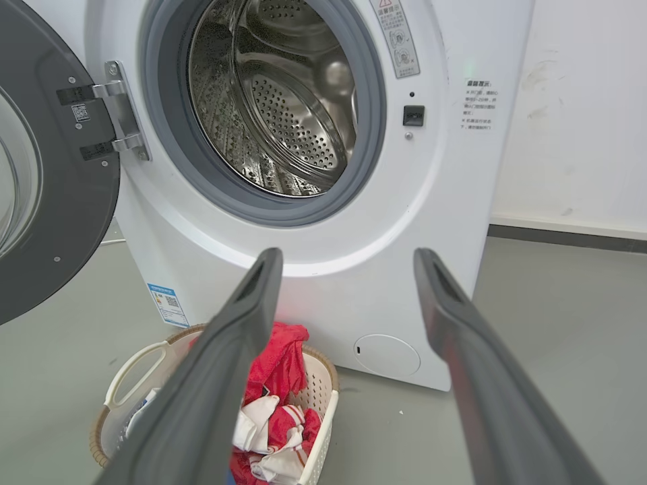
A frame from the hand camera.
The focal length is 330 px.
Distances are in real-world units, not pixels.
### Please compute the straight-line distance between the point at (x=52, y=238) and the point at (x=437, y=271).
About 55.5 centimetres

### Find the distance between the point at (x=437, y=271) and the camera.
About 9.5 centimetres

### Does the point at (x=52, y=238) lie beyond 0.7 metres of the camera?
No

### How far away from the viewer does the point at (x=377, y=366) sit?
About 58.4 centimetres

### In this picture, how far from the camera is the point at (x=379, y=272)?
About 46.6 centimetres

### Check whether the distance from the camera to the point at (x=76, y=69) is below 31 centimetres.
No

